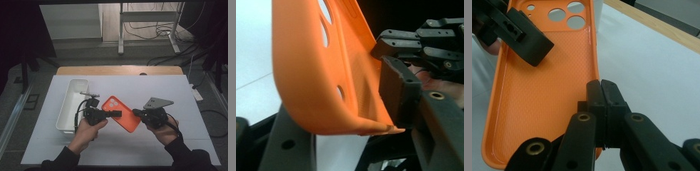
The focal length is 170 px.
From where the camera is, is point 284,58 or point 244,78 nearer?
point 284,58

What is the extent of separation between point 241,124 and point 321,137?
202 millimetres

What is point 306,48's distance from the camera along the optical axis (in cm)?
4.3

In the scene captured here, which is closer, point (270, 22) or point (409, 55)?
point (409, 55)

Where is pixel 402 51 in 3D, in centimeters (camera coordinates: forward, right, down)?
(15.0, 4.7, -3.0)

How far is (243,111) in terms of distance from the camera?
0.591ft

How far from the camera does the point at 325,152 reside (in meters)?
0.246

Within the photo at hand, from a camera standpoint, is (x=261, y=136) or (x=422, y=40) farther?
(x=422, y=40)

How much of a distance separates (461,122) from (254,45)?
0.240 meters

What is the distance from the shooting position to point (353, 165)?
0.282 metres

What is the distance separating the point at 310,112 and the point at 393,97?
0.189 feet

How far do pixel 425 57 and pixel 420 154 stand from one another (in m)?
0.100

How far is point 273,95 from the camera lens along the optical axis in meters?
0.214

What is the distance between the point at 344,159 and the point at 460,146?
0.243m

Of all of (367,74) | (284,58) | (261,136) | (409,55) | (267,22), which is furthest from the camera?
(267,22)

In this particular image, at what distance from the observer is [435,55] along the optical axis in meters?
0.154

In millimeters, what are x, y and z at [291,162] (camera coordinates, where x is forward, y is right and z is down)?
(50, -18, 24)

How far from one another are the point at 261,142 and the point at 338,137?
0.222 m

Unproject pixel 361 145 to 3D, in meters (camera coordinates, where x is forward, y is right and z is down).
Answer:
(0.319, 0.023, 0.114)

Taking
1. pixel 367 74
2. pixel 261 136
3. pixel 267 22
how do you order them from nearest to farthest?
pixel 261 136
pixel 367 74
pixel 267 22

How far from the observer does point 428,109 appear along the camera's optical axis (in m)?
0.074

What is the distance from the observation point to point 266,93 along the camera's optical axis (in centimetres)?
20.8

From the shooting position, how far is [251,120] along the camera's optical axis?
0.183 m
